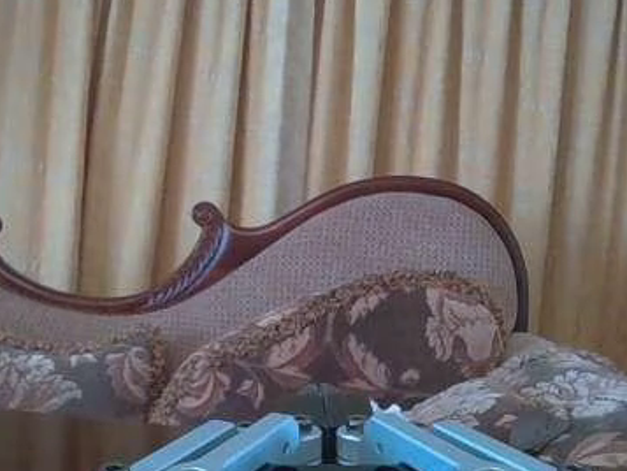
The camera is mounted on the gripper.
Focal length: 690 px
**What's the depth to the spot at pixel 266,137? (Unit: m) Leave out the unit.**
2.18

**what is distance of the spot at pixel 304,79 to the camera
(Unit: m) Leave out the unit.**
2.22

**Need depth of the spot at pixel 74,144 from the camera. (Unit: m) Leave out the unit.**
2.18

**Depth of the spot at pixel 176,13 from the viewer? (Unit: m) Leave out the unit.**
2.20

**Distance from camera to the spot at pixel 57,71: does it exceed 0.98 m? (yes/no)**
yes

